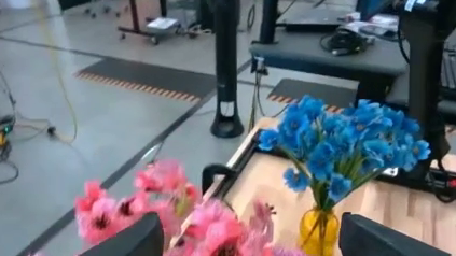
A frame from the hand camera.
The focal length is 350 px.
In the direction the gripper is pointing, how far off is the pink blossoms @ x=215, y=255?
The approach depth from the fingertips to the pink blossoms @ x=215, y=255 is about 0.040 m.
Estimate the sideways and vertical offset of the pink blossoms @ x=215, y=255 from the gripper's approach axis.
To line the gripper up with the pink blossoms @ x=215, y=255 in its own frame, it should move 0.014 m to the left and 0.038 m down.
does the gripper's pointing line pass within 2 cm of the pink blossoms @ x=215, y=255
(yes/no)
No
